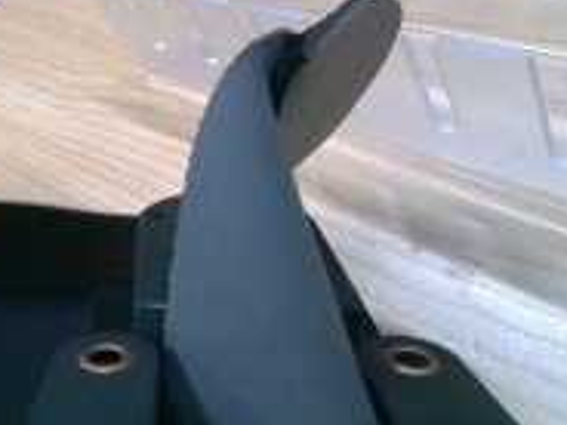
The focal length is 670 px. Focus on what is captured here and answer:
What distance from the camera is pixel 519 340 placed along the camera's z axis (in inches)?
8.51

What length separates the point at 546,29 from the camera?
26.5 centimetres

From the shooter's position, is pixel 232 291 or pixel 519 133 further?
pixel 519 133

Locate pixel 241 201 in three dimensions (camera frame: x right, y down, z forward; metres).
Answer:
(-0.006, -0.001, 0.092)

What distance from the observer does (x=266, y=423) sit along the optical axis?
7.0 cm

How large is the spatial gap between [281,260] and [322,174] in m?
0.198

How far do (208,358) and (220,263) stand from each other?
0.044ft

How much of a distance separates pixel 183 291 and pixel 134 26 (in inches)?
10.74

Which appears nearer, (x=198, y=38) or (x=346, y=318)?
(x=346, y=318)

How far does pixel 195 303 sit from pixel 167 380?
0.034 feet

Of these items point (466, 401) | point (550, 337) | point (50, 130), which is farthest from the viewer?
point (50, 130)

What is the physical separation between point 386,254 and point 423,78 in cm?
6.3

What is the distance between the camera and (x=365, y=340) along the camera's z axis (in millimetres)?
85

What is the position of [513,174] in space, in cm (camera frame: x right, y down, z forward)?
(7.3, -1.2, 23.6)

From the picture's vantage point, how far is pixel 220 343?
0.253 ft

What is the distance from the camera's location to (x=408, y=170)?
266mm

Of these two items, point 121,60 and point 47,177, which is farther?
point 121,60

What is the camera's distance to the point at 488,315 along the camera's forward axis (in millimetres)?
224

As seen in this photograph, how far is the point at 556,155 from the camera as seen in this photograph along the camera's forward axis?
21.4 cm

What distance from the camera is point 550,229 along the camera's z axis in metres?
0.234

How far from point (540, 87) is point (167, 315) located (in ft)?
0.481

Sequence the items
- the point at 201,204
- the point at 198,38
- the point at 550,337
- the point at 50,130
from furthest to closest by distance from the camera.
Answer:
the point at 50,130
the point at 198,38
the point at 550,337
the point at 201,204

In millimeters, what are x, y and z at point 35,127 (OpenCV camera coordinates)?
(-145, -50, 375)
